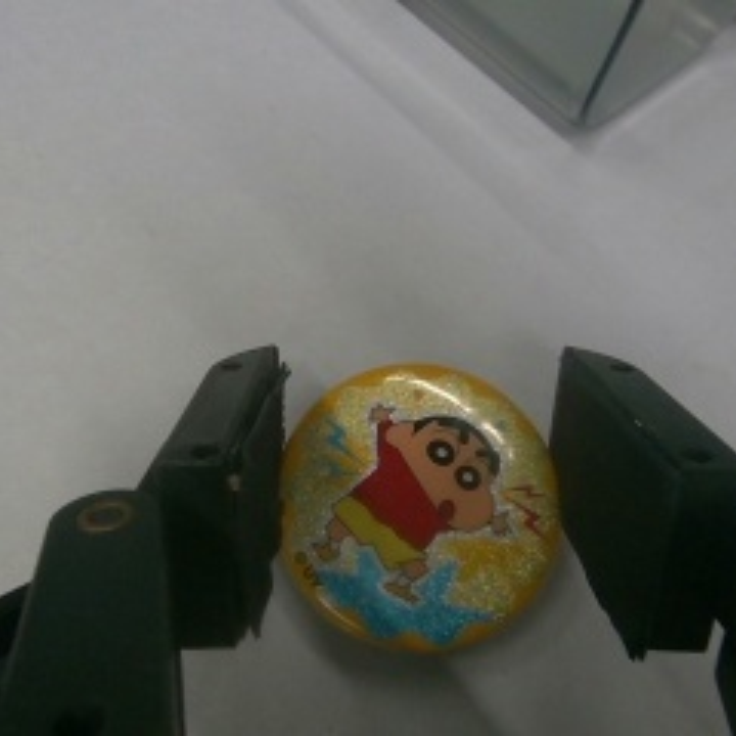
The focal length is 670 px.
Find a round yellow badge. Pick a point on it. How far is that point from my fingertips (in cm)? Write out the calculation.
Where the fingertips would meet: at (404, 406), depth ≈ 11.2 cm
Round yellow badge: at (418, 479), depth ≈ 8.7 cm
Ahead = object depth - fingertip depth = 8.7 - 11.2 = -2.5 cm
Right of the fingertips ≈ 0.0 cm
Down from the fingertips ≈ 0.8 cm
Straight-line distance = sqrt(ahead^2 + right^2 + down^2) = sqrt((-2.5)^2 + 0.0^2 + 0.8^2) = 2.6 cm
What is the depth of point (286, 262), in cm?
13.3
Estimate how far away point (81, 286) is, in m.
0.129
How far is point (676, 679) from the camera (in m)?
0.105
